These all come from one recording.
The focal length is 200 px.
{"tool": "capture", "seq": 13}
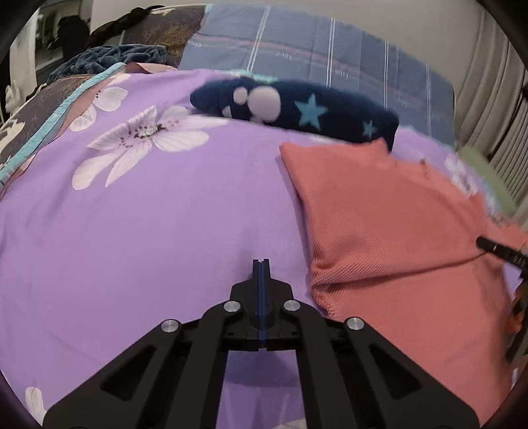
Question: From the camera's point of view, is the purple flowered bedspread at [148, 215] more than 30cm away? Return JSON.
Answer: {"result": false}

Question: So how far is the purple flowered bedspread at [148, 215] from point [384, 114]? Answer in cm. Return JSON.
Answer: {"result_cm": 34.1}

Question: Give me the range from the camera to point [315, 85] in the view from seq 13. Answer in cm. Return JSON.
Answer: {"result_cm": 28.4}

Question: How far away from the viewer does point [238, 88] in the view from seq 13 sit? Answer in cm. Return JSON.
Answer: {"result_cm": 30.9}

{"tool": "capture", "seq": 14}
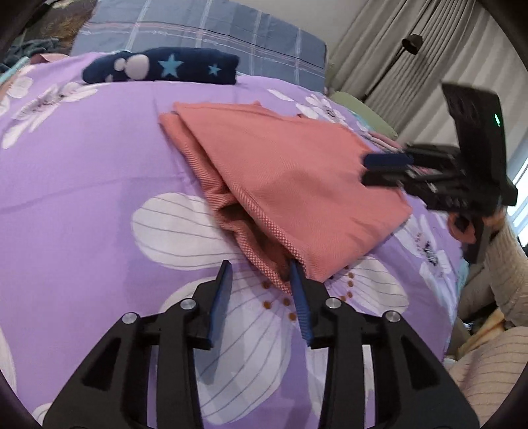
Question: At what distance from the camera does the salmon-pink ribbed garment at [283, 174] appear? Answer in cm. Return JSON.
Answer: {"result_cm": 18.4}

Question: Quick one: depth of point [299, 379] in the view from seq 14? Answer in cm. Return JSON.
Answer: {"result_cm": 9.2}

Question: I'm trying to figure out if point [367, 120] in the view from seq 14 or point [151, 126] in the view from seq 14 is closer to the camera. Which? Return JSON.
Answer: {"result": "point [151, 126] in the view from seq 14"}

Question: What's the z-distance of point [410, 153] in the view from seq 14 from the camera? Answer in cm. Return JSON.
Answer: {"result_cm": 16.6}

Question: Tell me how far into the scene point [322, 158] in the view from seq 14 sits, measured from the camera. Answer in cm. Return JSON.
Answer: {"result_cm": 25.7}

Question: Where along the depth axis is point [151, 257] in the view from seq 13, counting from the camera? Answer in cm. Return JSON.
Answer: {"result_cm": 12.4}

